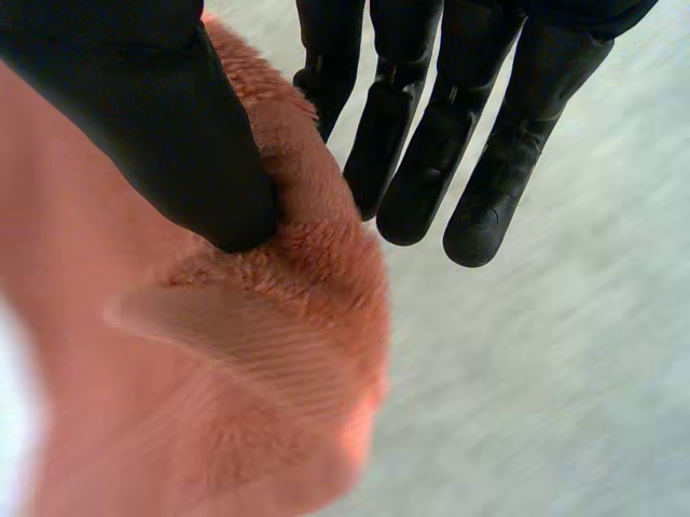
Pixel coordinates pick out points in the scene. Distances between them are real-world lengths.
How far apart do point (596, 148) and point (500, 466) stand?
43.2 centimetres

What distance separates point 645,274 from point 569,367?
15.7 cm

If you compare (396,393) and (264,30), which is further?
(264,30)

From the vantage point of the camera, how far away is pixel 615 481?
493 mm

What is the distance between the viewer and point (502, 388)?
20.39 inches

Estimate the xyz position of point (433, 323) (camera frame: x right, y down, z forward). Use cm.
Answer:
(11.7, 8.7, 53.6)

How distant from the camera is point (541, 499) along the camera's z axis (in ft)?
1.62

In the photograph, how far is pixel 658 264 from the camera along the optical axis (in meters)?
0.54

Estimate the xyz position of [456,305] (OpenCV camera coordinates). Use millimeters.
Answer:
(146, 64, 539)

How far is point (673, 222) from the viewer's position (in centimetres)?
54.6

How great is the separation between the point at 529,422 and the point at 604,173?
0.34 meters

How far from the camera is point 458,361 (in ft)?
1.73

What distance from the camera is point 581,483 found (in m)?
0.49

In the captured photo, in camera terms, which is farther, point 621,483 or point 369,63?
point 369,63

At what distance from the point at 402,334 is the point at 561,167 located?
310mm

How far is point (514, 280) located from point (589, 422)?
189mm

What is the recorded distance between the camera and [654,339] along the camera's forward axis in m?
0.52

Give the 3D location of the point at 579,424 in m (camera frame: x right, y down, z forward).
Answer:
(0.286, 0.205, 0.506)

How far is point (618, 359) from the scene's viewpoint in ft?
1.70

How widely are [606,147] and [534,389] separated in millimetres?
338
